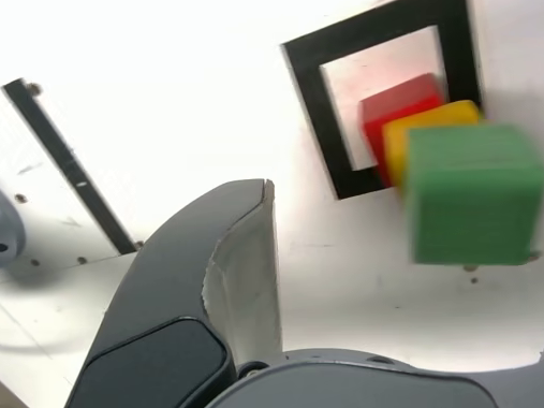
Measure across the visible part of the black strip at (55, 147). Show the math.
Actual size ~ 14.9 cm
Endpoints: (11, 83), (130, 253)
Size in the image = sqrt((130 - 11)**2 + (253 - 83)**2) = 208 px
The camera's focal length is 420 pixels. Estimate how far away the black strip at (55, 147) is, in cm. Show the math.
Distance from the camera = focal length * actual size / size in the image = 420 * 14.9 / 208 = 30.1 cm
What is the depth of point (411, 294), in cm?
32.0
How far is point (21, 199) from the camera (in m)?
0.336
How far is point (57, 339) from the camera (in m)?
0.439
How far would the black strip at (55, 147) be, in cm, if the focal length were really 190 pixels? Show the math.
Distance from the camera = focal length * actual size / size in the image = 190 * 14.9 / 208 = 13.6 cm
